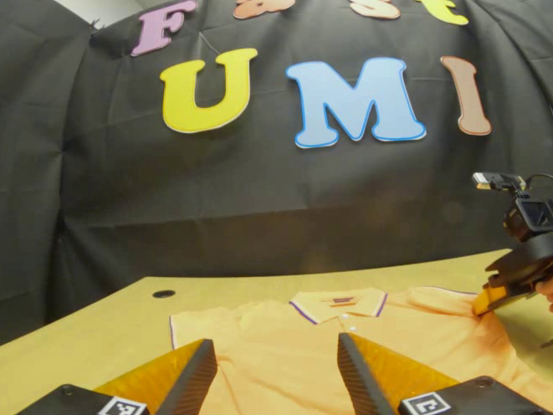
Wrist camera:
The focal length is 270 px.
The camera is separated from the point at <279, 59> by 0.765 m.
The distance between the lens and the point at <178, 271> is 0.797 m.
From where the picture was taken, the point at <274, 23> is about 0.776 m away.
